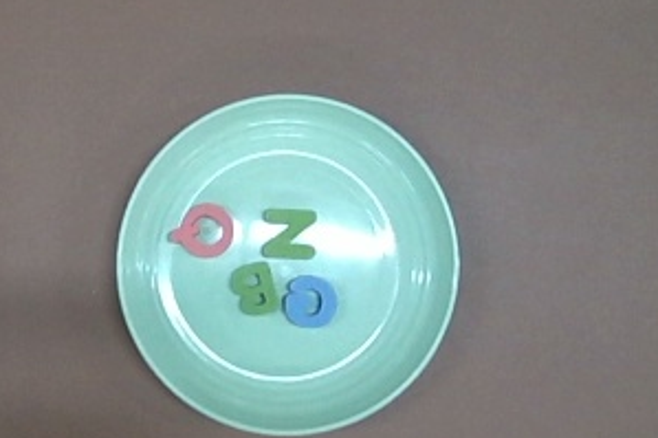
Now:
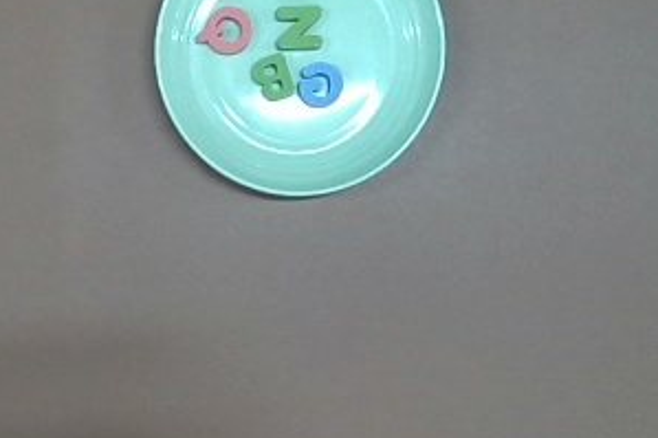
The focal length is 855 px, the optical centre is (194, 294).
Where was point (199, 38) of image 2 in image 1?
[171, 236]
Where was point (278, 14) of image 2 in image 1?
[266, 216]
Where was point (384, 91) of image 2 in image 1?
[383, 312]
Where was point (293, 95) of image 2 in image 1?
[277, 311]
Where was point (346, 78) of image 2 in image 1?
[341, 295]
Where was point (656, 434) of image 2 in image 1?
out of view
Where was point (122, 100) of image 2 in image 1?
[78, 300]
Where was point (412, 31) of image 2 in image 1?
[420, 248]
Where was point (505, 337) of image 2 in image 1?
out of view
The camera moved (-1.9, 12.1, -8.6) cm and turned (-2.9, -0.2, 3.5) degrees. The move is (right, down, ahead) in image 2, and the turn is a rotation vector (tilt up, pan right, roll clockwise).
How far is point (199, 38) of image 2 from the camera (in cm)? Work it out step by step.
Match in image 1: (171, 236)
Lens distortion: small
Without the rotation = (171, 236) rotated by (2.9, 0.2, -3.5) degrees = (169, 194)
Parallax in y = 194 - 38 = 156 px
Pixels from centre = 194 - 294 = -100 px
Depth = (focal length * move down - pixels from centre * move ahead) / parallax = (855 * 12.1 - (-100) * (-8.6)) / 156 = (10345.5 - 860) / 156 = 9485.5 / 156 = 60.8 cm
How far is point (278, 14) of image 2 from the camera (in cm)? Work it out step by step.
Match in image 1: (266, 216)
Lens distortion: small
Without the rotation = (266, 216) rotated by (2.9, 0.2, -3.5) degrees = (263, 168)
Parallax in y = 168 - 14 = 154 px
Pixels from centre = 168 - 294 = -126 px
Depth = (focal length * move down - pixels from centre * move ahead) / parallax = (855 * 12.1 - (-126) * (-8.6)) / 154 = (10345.5 - 1083.6) / 154 = 9261.9 / 154 = 60.1 cm
